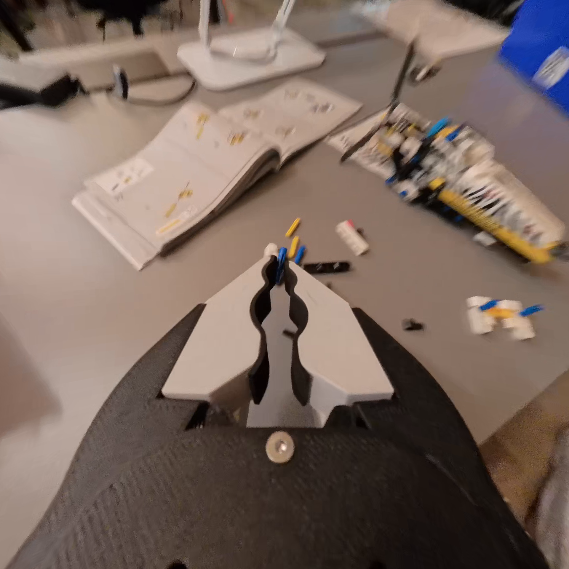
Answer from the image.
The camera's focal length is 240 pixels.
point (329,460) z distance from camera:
5 centimetres
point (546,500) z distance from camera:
16 centimetres
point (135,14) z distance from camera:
137 centimetres
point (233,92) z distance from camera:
37 centimetres
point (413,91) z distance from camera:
38 centimetres
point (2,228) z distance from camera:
23 centimetres
